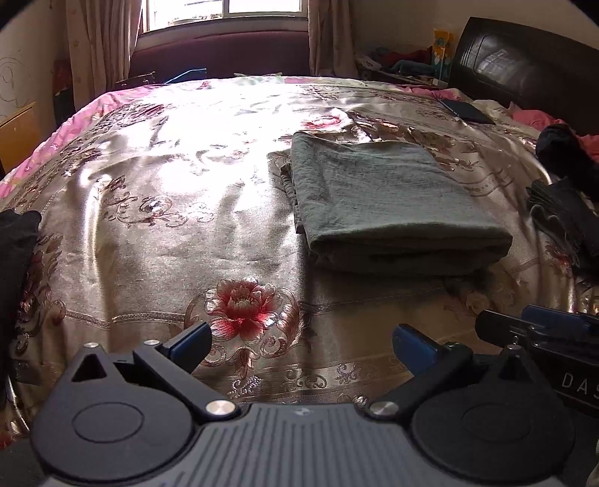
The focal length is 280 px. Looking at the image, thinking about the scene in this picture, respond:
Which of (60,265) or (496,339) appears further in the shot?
(60,265)

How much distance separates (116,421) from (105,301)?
182mm

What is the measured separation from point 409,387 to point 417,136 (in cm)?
51.2

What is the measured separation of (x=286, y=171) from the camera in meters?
0.324

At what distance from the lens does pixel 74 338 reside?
0.495 feet

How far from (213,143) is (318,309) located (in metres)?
0.325

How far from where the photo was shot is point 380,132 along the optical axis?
45.6 centimetres

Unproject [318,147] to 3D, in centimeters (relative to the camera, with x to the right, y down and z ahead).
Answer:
(2.0, -13.1, 30.5)

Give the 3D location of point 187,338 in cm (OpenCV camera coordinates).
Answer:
(-5.3, 3.6, 11.9)

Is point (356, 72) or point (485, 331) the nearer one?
point (485, 331)

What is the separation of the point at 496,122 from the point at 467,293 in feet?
3.025

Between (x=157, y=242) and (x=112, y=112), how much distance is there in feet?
2.606

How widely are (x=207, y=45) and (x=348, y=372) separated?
2214 mm

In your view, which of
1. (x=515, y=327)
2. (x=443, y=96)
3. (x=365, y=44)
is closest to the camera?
(x=515, y=327)

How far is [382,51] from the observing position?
1.647m

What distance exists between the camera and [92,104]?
31.05 inches

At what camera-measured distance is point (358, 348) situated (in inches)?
6.98

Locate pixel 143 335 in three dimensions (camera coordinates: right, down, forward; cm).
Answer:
(-10.9, 5.2, 16.7)

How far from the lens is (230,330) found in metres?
0.182

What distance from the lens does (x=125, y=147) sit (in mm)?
386

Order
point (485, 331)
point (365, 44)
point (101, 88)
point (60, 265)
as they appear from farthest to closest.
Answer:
point (365, 44), point (101, 88), point (60, 265), point (485, 331)

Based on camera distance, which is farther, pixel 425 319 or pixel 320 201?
pixel 320 201

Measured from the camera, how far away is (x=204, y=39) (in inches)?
57.76
